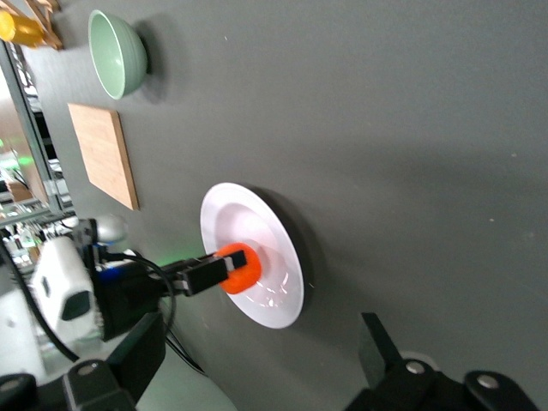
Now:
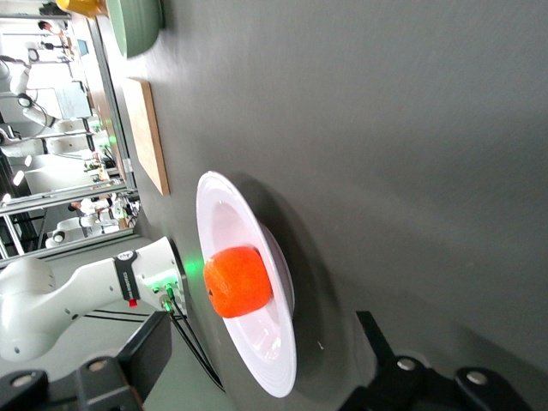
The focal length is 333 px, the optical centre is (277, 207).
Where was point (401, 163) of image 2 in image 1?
[359, 169]
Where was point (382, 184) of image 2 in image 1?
[349, 179]
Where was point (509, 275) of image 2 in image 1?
[409, 212]
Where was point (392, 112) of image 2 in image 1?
[352, 145]
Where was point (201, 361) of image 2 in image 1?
[180, 354]
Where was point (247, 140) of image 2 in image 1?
[247, 159]
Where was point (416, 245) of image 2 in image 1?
[369, 208]
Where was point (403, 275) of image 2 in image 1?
[363, 224]
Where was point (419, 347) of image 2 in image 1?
[375, 260]
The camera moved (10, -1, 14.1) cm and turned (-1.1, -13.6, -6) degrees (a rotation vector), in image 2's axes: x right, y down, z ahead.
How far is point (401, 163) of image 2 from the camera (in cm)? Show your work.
Match in image 1: (359, 169)
Lens distortion: small
Corrected for the turn = (359, 169) rotated by (1.1, 13.6, 6) degrees = (454, 173)
Parallax in x = 454 − 401 = 53 px
Pixels from centre = 454 − 277 = 177 px
Depth = (focal length × move right − pixels from centre × move ahead) ÷ parallax = (333 × 10 − 177 × 14.1) ÷ 53 = (3330 − 2495.7) ÷ 53 = 834.3 ÷ 53 = 15.7 cm
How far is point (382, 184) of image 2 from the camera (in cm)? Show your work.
Match in image 1: (349, 179)
Lens distortion: small
Corrected for the turn = (349, 179) rotated by (1.1, 13.6, 6) degrees = (441, 183)
Parallax in x = 441 − 382 = 59 px
Pixels from centre = 441 − 277 = 164 px
Depth = (focal length × move right − pixels from centre × move ahead) ÷ parallax = (333 × 10 − 164 × 14.1) ÷ 59 = (3330 − 2312.4) ÷ 59 = 1017.6 ÷ 59 = 17.2 cm
